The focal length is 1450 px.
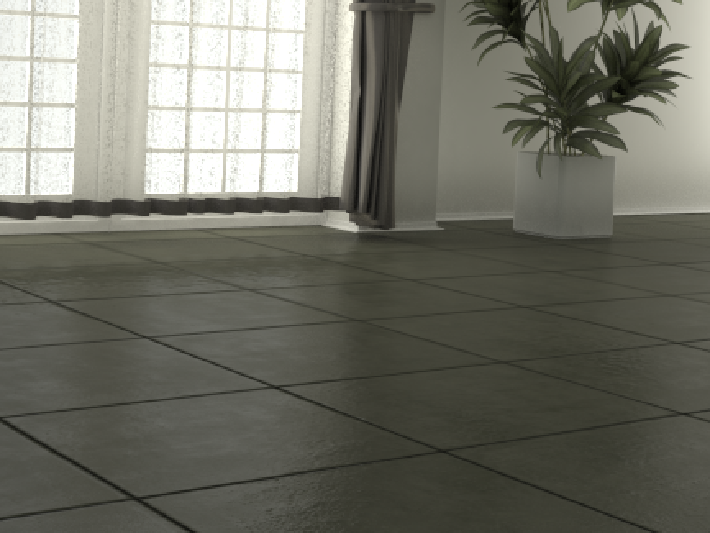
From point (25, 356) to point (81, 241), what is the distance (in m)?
2.13

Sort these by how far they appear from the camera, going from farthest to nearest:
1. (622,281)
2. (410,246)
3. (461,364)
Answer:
(410,246) > (622,281) > (461,364)

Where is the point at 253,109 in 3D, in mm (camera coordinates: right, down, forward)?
(-396, -617, 5695)

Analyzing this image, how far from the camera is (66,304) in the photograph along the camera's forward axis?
13.3ft

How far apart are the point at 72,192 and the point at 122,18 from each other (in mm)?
670

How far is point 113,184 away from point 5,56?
0.62 m

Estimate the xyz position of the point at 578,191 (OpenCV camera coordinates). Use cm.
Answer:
(95, -32, 613)

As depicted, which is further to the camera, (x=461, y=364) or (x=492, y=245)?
(x=492, y=245)

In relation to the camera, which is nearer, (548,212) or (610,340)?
(610,340)

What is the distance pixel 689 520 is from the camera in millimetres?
2232

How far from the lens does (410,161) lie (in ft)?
20.4

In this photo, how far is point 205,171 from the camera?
220 inches

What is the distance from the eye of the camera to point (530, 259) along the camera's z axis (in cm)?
537

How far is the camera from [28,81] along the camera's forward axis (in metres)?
5.14

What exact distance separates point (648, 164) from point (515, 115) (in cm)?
95

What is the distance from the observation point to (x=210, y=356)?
3388 millimetres

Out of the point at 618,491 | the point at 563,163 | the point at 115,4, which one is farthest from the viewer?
the point at 563,163

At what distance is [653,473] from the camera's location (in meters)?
2.50

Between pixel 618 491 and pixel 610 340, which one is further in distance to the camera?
pixel 610 340

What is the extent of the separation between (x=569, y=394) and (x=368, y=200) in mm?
2698

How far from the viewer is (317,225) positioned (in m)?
6.29

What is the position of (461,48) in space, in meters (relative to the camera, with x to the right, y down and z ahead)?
(0.49, -1.01, 6.66)

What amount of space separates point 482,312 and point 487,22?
2416 mm
